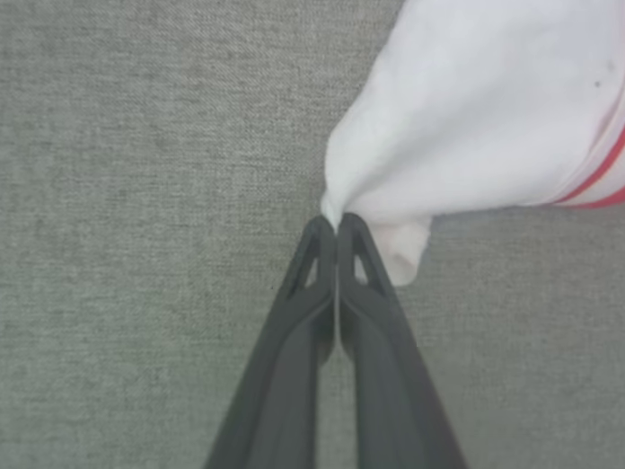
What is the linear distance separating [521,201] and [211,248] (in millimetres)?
89

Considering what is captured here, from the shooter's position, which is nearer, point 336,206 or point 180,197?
point 336,206

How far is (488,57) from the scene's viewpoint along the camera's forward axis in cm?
10.2

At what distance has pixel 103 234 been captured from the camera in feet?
0.432

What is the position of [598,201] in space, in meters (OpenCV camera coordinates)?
(0.082, -0.009, 0.118)

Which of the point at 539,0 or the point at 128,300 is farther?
the point at 128,300

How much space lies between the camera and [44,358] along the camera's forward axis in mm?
131

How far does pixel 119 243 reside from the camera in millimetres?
132

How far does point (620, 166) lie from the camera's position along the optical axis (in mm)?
109

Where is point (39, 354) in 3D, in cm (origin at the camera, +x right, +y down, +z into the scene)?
(-7.6, 3.3, 13.1)

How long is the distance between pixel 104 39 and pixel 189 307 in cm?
8.5

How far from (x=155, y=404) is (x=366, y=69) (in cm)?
11.7

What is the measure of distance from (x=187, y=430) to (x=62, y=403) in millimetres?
35

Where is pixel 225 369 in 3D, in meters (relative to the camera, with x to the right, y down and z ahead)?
(-0.025, 0.038, 0.133)

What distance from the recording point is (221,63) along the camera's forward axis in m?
0.134

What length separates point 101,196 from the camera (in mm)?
132

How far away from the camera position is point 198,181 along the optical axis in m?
0.133

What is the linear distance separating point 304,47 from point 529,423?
139 millimetres

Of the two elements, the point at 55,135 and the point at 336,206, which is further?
the point at 55,135

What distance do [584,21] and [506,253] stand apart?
0.232ft

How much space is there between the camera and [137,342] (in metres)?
0.132
